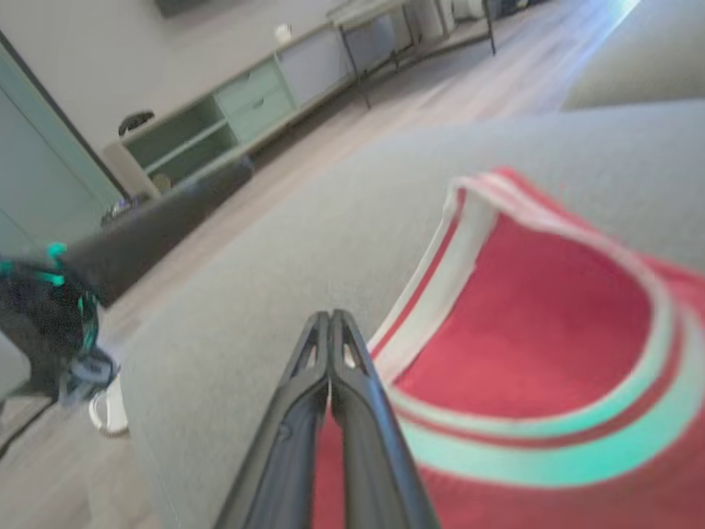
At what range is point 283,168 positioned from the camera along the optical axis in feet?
6.66

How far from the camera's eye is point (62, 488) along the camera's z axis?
0.73 meters

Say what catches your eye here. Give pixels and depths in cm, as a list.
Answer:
- garment (531, 323): 14.7 cm

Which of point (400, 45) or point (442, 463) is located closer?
point (442, 463)

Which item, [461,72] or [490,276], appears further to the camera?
[461,72]

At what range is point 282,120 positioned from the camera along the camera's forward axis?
225.4 centimetres

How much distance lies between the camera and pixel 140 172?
1855 millimetres

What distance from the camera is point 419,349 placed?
160 mm

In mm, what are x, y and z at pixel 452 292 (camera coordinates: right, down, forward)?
(44, 13, 166)

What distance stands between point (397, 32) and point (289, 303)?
302.7 cm

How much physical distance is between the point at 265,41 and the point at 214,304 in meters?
2.54

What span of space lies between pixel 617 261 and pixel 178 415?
27.8 centimetres

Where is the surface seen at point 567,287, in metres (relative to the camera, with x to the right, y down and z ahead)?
(0.082, 0.009, 0.144)

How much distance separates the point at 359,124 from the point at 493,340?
6.869ft

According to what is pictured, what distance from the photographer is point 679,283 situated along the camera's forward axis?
13.4 cm

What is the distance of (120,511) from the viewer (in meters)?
0.62

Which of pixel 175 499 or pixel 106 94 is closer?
pixel 175 499

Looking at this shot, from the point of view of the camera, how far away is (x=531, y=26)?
7.337 feet
